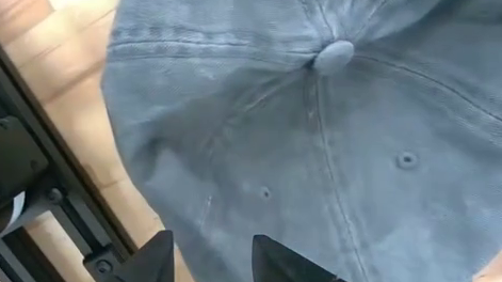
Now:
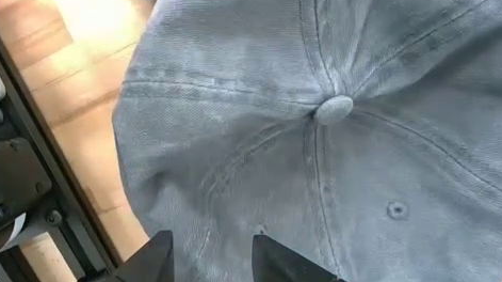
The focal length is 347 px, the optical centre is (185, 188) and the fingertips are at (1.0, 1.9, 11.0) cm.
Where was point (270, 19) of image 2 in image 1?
out of view
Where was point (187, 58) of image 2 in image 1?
[171, 13]
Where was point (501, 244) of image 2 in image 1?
out of view
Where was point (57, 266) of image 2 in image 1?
[63, 245]
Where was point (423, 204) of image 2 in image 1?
[434, 151]
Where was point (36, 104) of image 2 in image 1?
[24, 80]
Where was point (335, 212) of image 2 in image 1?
[341, 166]
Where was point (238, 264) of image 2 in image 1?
[243, 229]
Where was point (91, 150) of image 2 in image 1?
[85, 124]
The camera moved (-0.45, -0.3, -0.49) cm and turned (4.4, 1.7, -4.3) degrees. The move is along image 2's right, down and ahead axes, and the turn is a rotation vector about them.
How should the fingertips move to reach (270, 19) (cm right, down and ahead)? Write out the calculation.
Match in image 1: out of view, so can't triangulate
Estimated depth ≈ 11.9 cm
Right of the camera = (x − centre x) × depth ÷ focal length = (270 − 185) × 11.9 ÷ 347 = 2.9 cm
Down from the camera = (y − centre y) × depth ÷ focal length = (19 − 188) × 11.9 ÷ 347 = -5.8 cm
From the fingertips = (right, down, depth) − fingertips = (2.9, -5.8, 11.9) − (1.0, 1.9, 11.0) = (1.9, -7.7, 0.9) cm
Would the fingertips close on that exact spot? no
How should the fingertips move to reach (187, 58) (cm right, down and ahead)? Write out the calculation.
Match in image 1: (171, 13)
Lens distortion: small
Without the rotation = (171, 13) rotated by (-4.4, -1.7, 4.3) degrees = (173, 44)
Parallax in x = 173 − 187 = -14 px
Pixels from centre = 173 − 185 = -12 px
Depth = (focal length × move right − pixels from centre × move ahead) ÷ parallax = (347 × (-0.45) − (-12) × (-0.49)) ÷ (-14) = (-156.15 − 5.88) ÷ (-14) = -162.03 ÷ (-14) = 11.6 cm
Right of the camera = (x − centre x) × depth ÷ focal length = (187 − 185) × 11.6 ÷ 347 = 0.1 cm
Down from the camera = (y − centre y) × depth ÷ focal length = (58 − 188) × 11.6 ÷ 347 = -4.3 cm
From the fingertips = (right, down, depth) − fingertips = (0.1, -4.3, 11.6) − (1.0, 1.9, 11.0) = (-0.9, -6.2, 0.6) cm
Would the fingertips close on that exact spot? no
